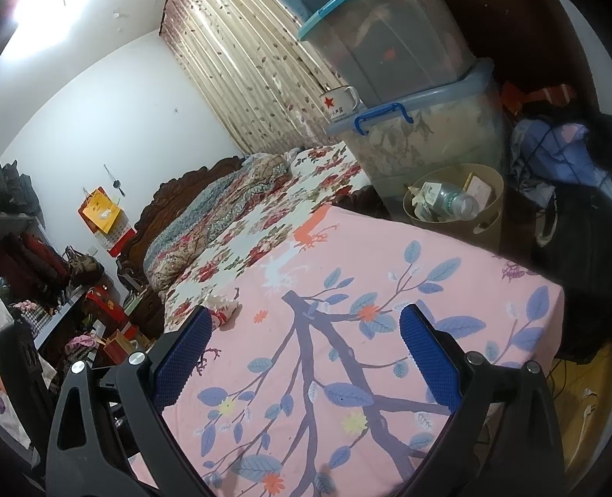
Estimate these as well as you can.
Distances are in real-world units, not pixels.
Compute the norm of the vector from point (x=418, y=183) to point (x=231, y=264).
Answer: around 779 mm
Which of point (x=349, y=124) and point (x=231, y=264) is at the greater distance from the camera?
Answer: point (x=231, y=264)
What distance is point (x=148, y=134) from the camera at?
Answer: around 1921 mm
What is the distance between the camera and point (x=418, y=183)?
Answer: around 484 mm
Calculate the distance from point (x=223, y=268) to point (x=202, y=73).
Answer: around 2192 mm
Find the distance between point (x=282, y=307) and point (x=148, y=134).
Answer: around 2586 mm
